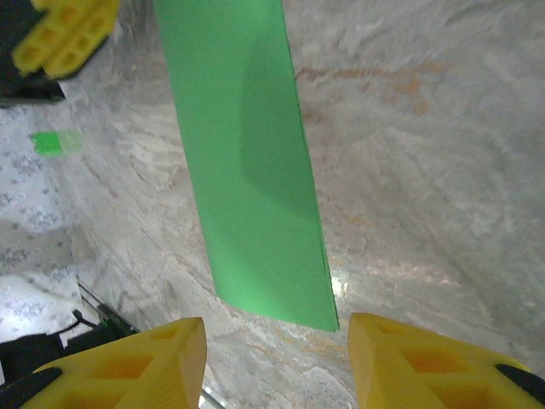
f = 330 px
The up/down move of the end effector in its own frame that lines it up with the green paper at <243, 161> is 2cm up.
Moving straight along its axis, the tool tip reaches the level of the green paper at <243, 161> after 9cm.
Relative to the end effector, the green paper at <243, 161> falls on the left.
